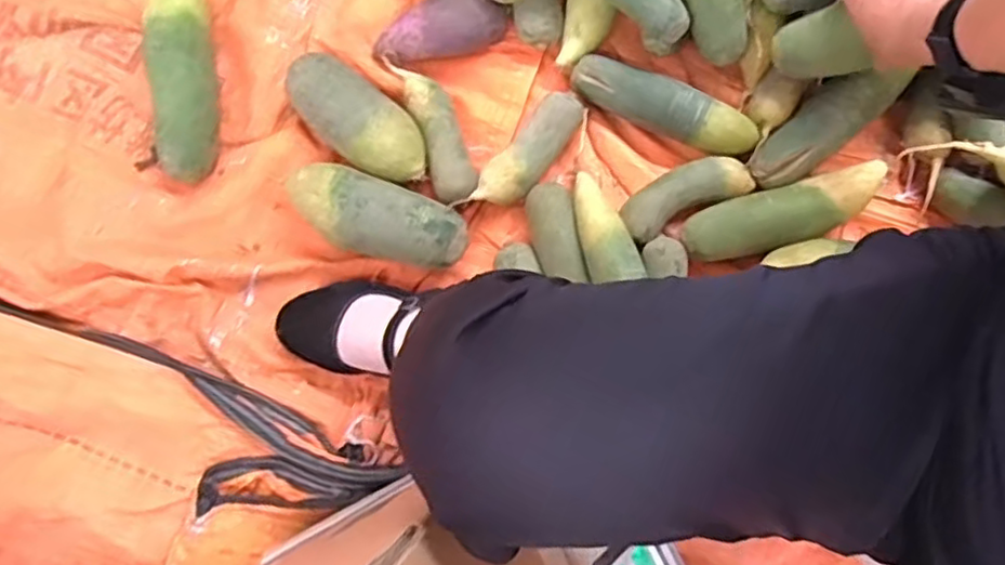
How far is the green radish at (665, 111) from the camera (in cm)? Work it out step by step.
Endpoints: (573, 68), (755, 145)
Physical span: about 20.4 cm
Span in the image = sqrt((755 - 573)^2 + (145 - 68)^2) = 198 px
Focal length: about 690 px
Depth = focal length * physical span / span in the image = 690 * 20.4 / 198 = 71.1 cm
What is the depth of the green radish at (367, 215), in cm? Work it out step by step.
Endpoints: (287, 185), (464, 251)
Physical span: about 18.3 cm
Span in the image = sqrt((464 - 287)^2 + (251 - 185)^2) = 189 px
Depth = focal length * physical span / span in the image = 690 * 18.3 / 189 = 66.8 cm
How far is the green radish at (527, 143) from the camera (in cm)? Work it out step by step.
Endpoints: (574, 93), (480, 202)
Physical span: about 14.5 cm
Span in the image = sqrt((574 - 480)^2 + (202 - 93)^2) = 144 px
Depth = focal length * physical span / span in the image = 690 * 14.5 / 144 = 69.5 cm
